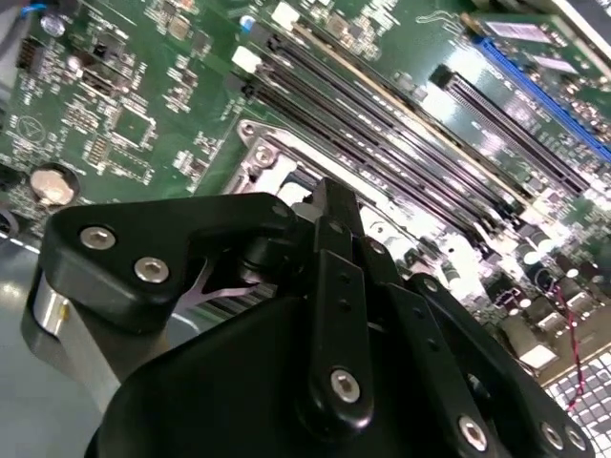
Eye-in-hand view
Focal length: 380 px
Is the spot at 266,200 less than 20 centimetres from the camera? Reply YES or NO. YES.
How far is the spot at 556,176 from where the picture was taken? Roughly 17.5 centimetres.
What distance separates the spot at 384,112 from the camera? Roughly 16.8 centimetres.
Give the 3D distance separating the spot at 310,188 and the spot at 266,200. Roughly 6.9 centimetres.
